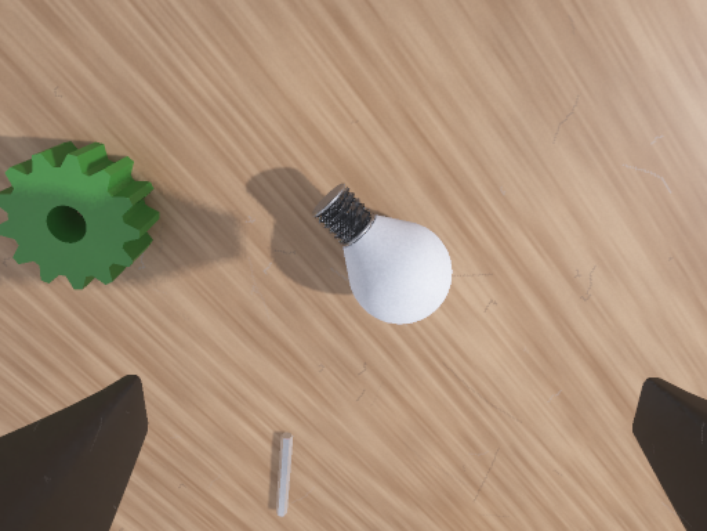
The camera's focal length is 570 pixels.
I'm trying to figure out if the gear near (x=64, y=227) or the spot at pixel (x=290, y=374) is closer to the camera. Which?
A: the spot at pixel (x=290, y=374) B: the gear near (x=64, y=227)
B
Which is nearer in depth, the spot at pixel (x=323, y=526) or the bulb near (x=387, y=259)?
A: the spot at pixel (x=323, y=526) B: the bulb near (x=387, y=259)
B
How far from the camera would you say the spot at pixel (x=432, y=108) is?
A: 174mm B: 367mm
A
